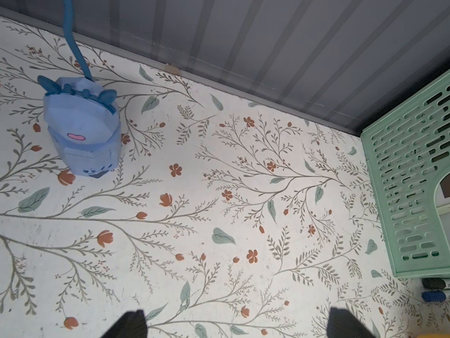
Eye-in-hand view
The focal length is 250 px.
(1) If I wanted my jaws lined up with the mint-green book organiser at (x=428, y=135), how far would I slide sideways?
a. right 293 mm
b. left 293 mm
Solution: a
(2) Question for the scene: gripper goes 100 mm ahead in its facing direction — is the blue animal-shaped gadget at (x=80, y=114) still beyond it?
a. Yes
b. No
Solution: a
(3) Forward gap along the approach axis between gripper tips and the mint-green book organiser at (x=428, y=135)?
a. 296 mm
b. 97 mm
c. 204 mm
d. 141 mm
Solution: a
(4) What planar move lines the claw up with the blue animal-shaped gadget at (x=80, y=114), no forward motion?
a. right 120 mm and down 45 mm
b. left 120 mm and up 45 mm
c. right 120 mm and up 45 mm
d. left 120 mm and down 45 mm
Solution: b
